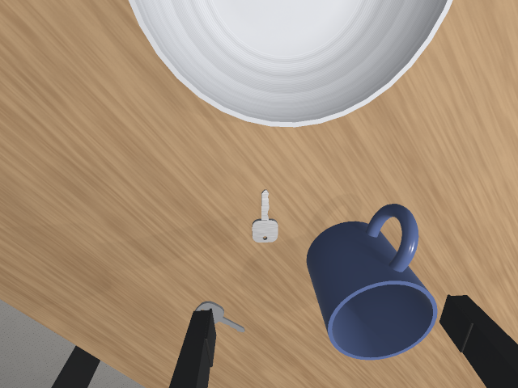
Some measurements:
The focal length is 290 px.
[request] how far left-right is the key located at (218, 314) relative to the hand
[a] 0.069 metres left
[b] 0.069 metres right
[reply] [a]
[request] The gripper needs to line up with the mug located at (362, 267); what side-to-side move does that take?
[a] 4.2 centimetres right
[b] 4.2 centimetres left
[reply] [a]
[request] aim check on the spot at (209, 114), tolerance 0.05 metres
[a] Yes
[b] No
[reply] [b]
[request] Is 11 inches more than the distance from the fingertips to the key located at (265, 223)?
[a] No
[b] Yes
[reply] [b]
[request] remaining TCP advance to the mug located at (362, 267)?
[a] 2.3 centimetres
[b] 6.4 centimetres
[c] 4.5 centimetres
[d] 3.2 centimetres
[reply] [b]
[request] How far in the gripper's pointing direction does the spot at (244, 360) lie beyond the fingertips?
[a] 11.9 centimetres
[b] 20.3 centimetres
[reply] [a]
